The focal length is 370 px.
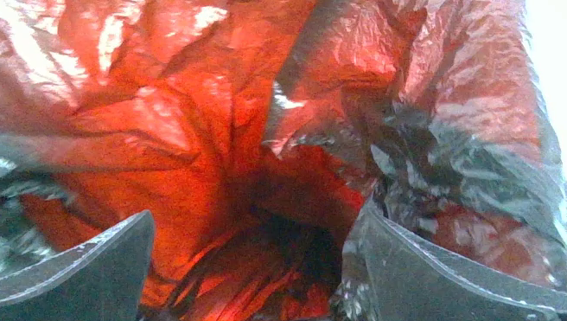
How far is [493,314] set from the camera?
68 mm

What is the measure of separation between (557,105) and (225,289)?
0.460 meters

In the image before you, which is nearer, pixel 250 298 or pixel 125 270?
pixel 125 270

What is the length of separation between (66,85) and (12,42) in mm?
37

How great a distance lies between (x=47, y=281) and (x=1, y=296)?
1.0 cm

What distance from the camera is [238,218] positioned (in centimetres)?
43.5

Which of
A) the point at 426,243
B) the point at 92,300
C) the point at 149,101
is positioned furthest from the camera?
the point at 149,101

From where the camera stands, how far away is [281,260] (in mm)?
420

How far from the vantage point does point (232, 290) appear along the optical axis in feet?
1.311

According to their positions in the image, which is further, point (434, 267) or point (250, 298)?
point (250, 298)

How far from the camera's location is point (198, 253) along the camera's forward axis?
1.387 ft

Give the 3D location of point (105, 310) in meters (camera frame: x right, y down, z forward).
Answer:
(-0.049, 0.041, 0.097)

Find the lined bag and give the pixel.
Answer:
[194, 144]

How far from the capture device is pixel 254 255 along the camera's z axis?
0.426m

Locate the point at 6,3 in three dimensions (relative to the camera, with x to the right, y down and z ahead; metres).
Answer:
(-0.161, -0.092, 0.210)

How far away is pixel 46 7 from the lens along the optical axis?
0.218 metres

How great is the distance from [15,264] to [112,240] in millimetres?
134

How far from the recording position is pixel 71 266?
3.38 inches
